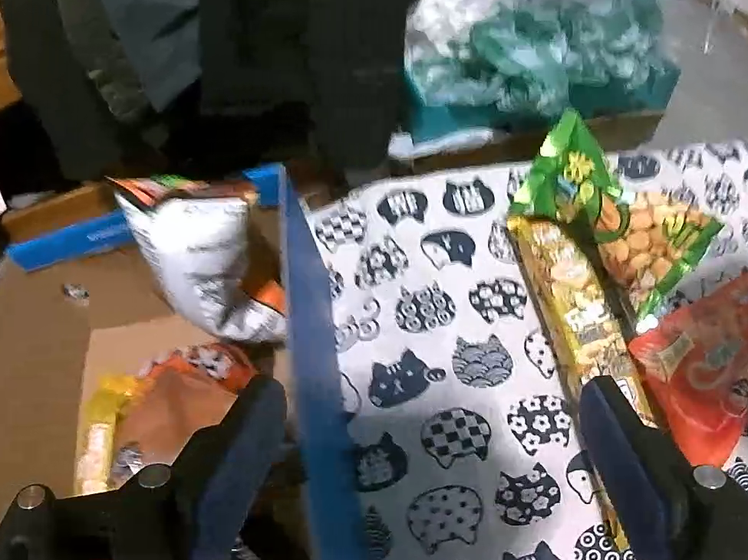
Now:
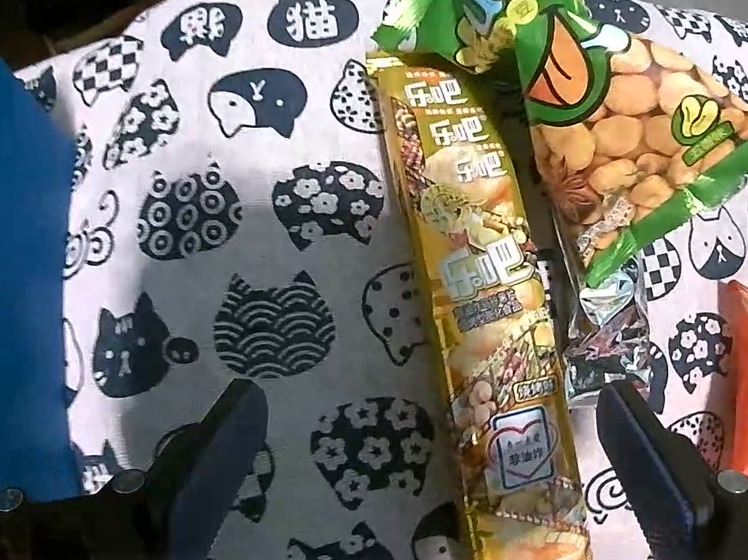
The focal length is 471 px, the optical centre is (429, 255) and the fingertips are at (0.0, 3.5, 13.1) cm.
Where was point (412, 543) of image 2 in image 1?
[566, 475]
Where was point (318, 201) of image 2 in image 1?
[493, 299]
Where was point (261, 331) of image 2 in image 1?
[476, 364]
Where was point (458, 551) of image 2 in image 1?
[593, 479]
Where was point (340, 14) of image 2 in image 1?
[483, 195]
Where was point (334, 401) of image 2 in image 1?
[517, 398]
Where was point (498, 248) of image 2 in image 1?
[591, 307]
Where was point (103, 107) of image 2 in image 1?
[343, 252]
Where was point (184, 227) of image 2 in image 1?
[427, 315]
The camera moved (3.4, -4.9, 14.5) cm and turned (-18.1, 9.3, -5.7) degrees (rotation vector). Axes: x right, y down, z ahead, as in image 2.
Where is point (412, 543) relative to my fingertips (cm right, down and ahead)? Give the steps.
In image 1: (566, 475)
Lens distortion: noticeable, but triangulation still works here
Corrected for the turn = (566, 475) rotated by (18.1, -9.3, 5.7) degrees = (465, 316)
Disparity in y = 316 − 543 = -227 px
Pixels from centre = 316 − 255 = 61 px
Depth = (focal length × move down − pixels from centre × move ahead) / disparity = (471 × (-4.9) − 61 × 14.5) / (-227) = (-2307.9 − 884.5) / (-227) = -3192.4 / (-227) = 14.1 cm
Right of the camera ≈ -0.6 cm
Down from the camera ≈ 10.0 cm
From the fingertips = (right, down, depth) − fingertips = (-0.6, 10.0, 14.1) − (0.0, 3.5, 13.1) = (-0.6, 6.5, 1.0) cm
Between the fingers? no
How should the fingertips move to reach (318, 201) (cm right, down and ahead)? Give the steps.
In image 1: (493, 299)
Lens distortion: small
Corrected for the turn = (493, 299) rotated by (18.1, -9.3, 5.7) degrees = (419, 151)
Disparity in x = 419 − 318 = 101 px
Pixels from centre = 419 − 429 = -10 px
Depth = (focal length × move right − pixels from centre × move ahead) / disparity = (471 × 3.4 − (-10) × 14.5) / 101 = (1601.4 − (-145)) / 101 = 1746.4 / 101 = 17.3 cm
Right of the camera = (x − centre x) × depth / focal length = (318 − 429) × 17.3 / 471 = -4.1 cm
Down from the camera = (y − centre y) × depth / focal length = (201 − 255) × 17.3 / 471 = -2.0 cm
From the fingertips = (right, down, depth) − fingertips = (-4.1, -2.0, 17.3) − (0.0, 3.5, 13.1) = (-4.1, -5.5, 4.2) cm
Between the fingers? no
